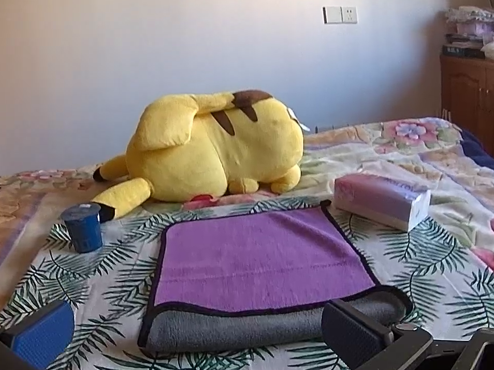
Input: Suppose the image is rotated so its left edge becomes the top edge. Would the blue cup be above or below the yellow plush toy?
A) above B) below
Output: A
Input: Suppose the blue cup stays put and the yellow plush toy is blown toward it. Would the yellow plush toy drift to the right in the photo?
A) no B) yes
Output: A
Input: To crop the blue cup out of the photo while keeping the yellow plush toy, which edge should you trim from: bottom or top?
A) bottom B) top
Output: A
